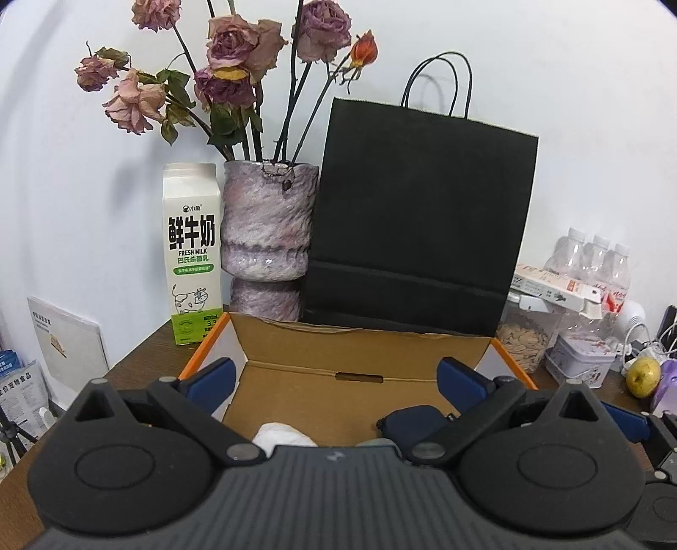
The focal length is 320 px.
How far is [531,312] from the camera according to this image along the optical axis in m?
0.372

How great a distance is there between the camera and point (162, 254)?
1.762 feet

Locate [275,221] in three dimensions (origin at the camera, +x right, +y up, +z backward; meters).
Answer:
(-0.072, 0.072, -0.362)

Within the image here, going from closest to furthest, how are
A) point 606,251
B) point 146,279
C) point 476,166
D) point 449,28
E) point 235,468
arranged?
point 235,468, point 476,166, point 449,28, point 606,251, point 146,279

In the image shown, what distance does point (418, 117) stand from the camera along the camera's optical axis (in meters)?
0.315

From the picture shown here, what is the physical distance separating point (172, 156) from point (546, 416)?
59.2 centimetres

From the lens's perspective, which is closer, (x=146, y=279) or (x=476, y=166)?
(x=476, y=166)

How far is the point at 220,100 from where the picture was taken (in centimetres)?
26.2

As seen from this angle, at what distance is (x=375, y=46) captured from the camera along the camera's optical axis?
0.207m

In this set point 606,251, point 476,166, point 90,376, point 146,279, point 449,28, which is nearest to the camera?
point 476,166

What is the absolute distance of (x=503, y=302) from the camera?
35.5 centimetres

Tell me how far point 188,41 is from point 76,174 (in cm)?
39.2

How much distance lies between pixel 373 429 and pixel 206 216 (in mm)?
303

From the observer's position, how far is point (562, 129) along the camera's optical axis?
367 millimetres

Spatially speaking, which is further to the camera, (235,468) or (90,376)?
(90,376)

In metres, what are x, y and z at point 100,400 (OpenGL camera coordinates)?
(-0.073, -0.036, -0.072)

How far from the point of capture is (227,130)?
33.8cm

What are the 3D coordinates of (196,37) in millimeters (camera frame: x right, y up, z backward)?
(-245, 428, -388)

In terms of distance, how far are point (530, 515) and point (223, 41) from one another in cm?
34.3

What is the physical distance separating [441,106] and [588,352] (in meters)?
0.428

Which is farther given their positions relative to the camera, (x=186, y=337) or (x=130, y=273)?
(x=130, y=273)

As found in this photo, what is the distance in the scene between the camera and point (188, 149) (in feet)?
1.520

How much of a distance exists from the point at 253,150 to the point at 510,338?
426 mm
